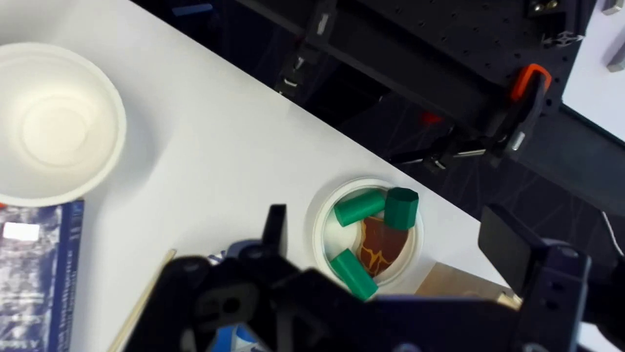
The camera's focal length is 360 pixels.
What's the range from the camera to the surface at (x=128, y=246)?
0.41 meters
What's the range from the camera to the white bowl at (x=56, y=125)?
0.38 meters
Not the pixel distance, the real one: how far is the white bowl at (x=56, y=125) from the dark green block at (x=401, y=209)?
0.40 meters
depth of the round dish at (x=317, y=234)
0.45 meters
